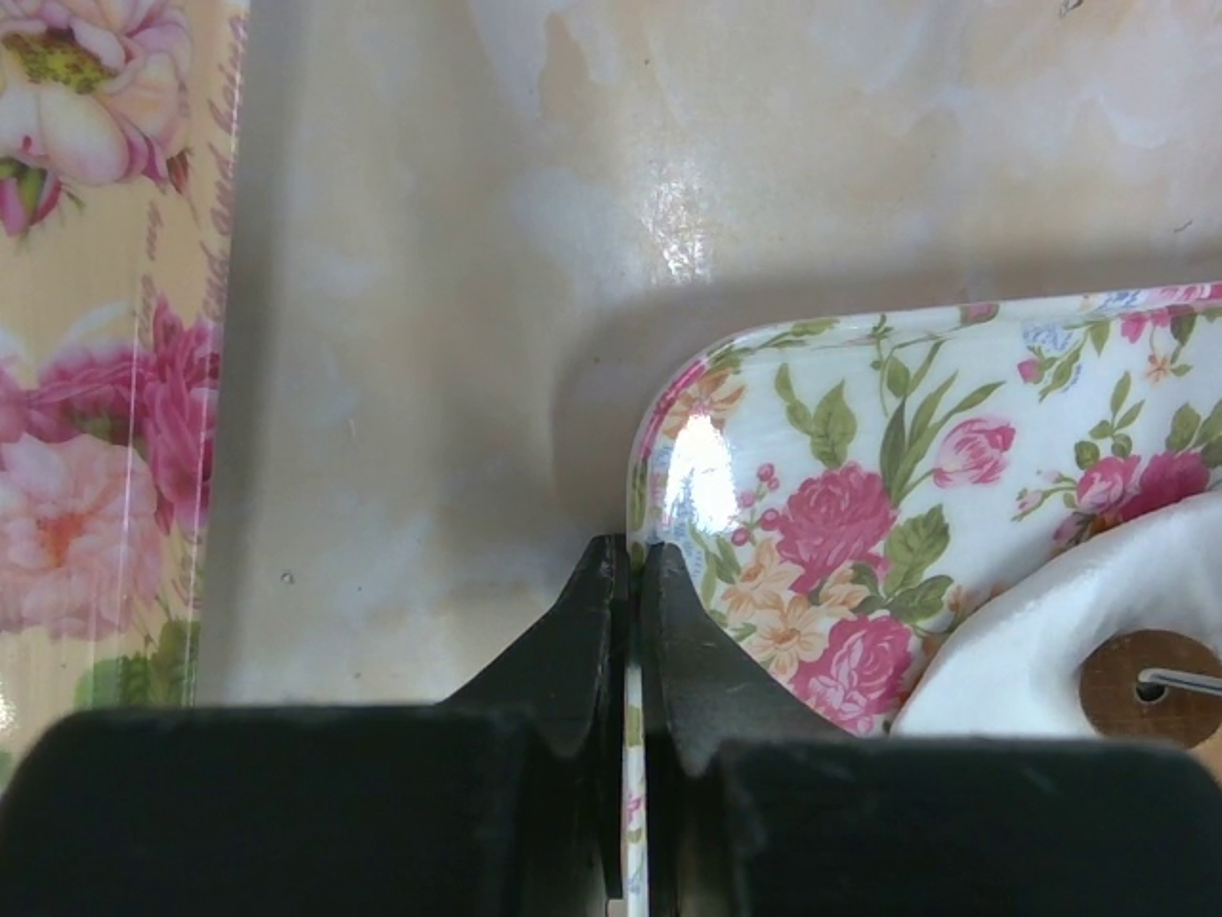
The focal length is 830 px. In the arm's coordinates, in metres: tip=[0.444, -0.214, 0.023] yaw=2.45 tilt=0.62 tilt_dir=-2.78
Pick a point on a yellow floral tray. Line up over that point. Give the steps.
Yellow floral tray: at (25, 119)
Going straight down, the gripper lands at: (631, 564)
Gap right in the image: about -0.078 m
Gap up in the image: about 0.073 m
Image right, in the arm's axes = (cos(yaw), sin(yaw)) = (cos(2.45), sin(2.45)) = (-0.770, 0.638)
Image up, in the arm's axes = (-sin(yaw), cos(yaw)) = (-0.638, -0.770)
Move = gap right * image right + gap up * image up = -0.078 * (-0.770, 0.638) + 0.073 * (-0.638, -0.770) = (0.013, -0.106) m
Target = tip + move = (0.444, -0.214) + (0.013, -0.106) = (0.457, -0.320) m
Length of the move = sqrt(0.013^2 + (-0.106)^2) = 0.107 m
Lined up before the move (within 0.02 m)? 0.107 >= 0.02, so no
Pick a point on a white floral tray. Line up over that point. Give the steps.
White floral tray: at (879, 457)
Going straight down, the gripper lands at: (631, 564)
Gap right in the image: about 0.050 m
Gap up in the image: about 0.016 m
Image right, in the arm's axes = (cos(yaw), sin(yaw)) = (cos(2.45), sin(2.45)) = (-0.770, 0.638)
Image up, in the arm's axes = (-sin(yaw), cos(yaw)) = (-0.638, -0.770)
Move = gap right * image right + gap up * image up = 0.050 * (-0.770, 0.638) + 0.016 * (-0.638, -0.770) = (-0.049, 0.020) m
Target = tip + move = (0.444, -0.214) + (-0.049, 0.020) = (0.395, -0.194) m
Length of the move = sqrt((-0.049)^2 + 0.020^2) = 0.053 m
Lined up before the move (within 0.02 m)? 0.053 >= 0.02, so no
